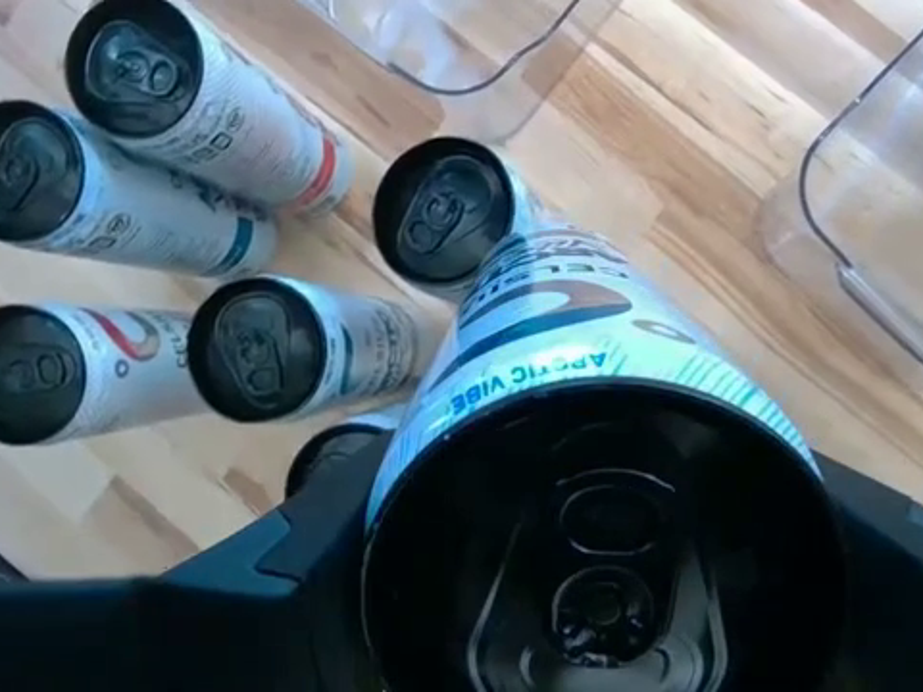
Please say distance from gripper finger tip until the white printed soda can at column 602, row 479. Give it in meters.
Approx. 0.041 m
